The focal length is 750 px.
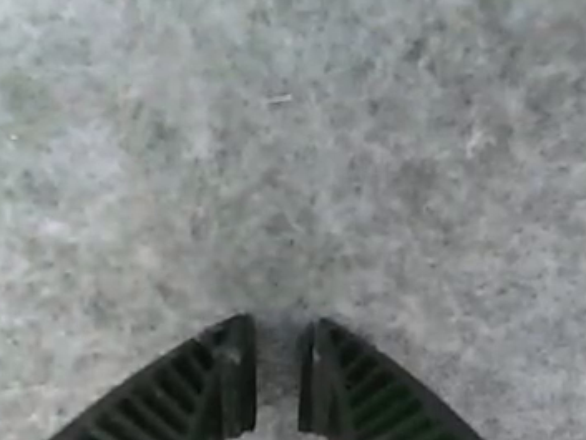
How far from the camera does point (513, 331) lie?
0.126m

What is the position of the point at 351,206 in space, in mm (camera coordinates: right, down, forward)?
(9, -2, 119)

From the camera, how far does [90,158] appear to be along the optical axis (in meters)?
0.115

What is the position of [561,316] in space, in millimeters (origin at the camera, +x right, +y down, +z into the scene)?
(44, 16, 126)

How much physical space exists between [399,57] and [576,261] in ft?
0.146

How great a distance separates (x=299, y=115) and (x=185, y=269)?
0.100 ft

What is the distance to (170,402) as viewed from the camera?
0.101 metres

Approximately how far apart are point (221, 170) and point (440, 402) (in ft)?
0.154

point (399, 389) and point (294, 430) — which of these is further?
point (294, 430)

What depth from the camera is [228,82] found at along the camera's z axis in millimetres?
113

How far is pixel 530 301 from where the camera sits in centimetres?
12.5

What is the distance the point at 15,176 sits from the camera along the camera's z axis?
0.379 feet

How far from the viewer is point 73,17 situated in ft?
0.362

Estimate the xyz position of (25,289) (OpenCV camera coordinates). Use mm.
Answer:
(-43, 11, 120)

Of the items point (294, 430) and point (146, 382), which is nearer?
point (146, 382)

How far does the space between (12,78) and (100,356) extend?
0.046 meters

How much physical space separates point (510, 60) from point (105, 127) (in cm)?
6.2

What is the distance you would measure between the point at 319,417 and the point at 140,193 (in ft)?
0.144

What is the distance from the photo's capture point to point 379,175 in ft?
0.387

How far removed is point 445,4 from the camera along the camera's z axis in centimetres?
11.2
